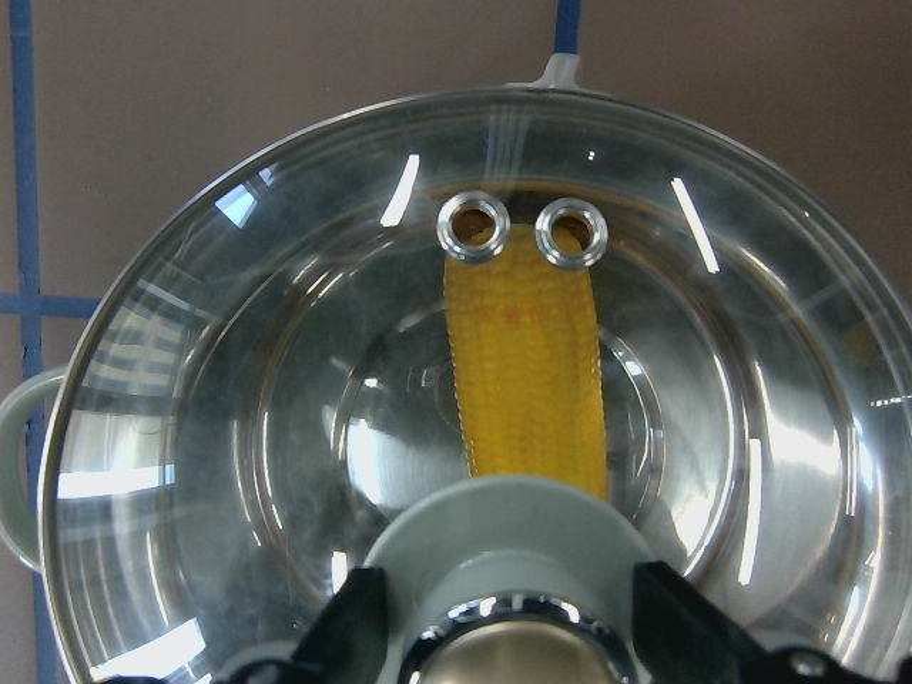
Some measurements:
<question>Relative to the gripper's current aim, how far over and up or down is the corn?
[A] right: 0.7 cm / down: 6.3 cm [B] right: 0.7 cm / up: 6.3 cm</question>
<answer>B</answer>
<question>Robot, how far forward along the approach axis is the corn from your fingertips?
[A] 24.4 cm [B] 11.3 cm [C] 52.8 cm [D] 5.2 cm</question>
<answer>D</answer>
